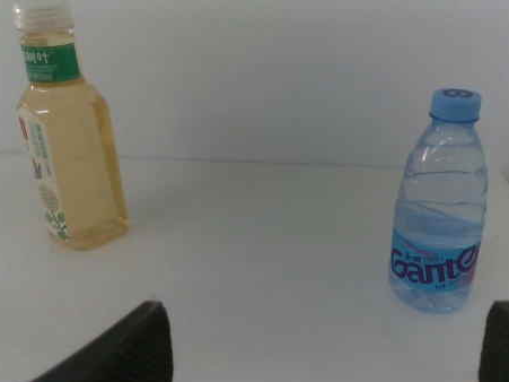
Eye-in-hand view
Question: Figure out whether the yellow juice bottle at (x=64, y=129) lies left or right of the hand. Tell me briefly.
Answer: Left, that's it.

Question: How far past the fingertips, in the pointing direction, is the yellow juice bottle at (x=64, y=129)? Tell me briefly.
Answer: 11.6in more.

